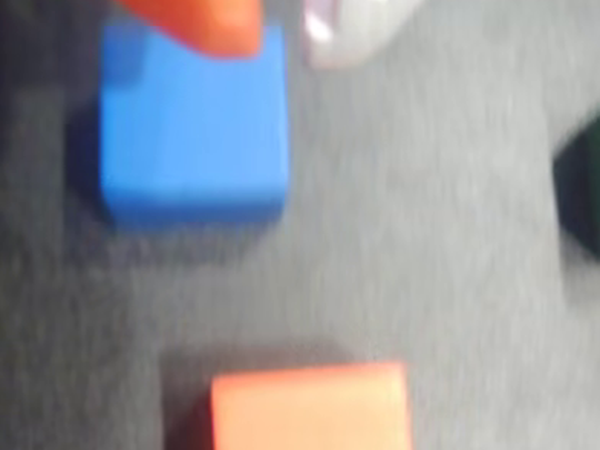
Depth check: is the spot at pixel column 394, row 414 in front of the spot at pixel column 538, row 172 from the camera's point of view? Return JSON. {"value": true}
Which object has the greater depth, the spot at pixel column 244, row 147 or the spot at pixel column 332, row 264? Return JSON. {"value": "spot at pixel column 332, row 264"}
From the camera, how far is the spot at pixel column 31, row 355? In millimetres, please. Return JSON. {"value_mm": 185}
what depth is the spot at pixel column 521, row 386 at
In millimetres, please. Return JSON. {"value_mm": 190}
